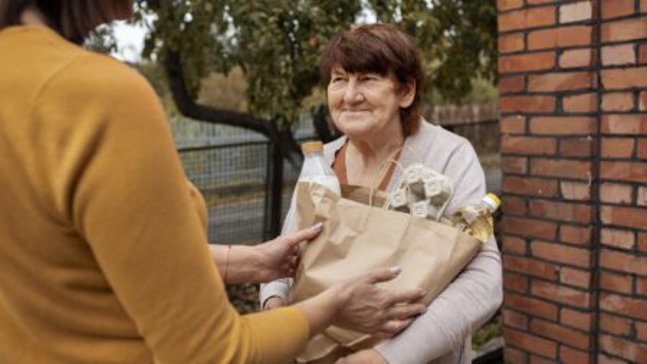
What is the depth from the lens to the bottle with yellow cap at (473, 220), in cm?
163.7
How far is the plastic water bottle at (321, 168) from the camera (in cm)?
177.0
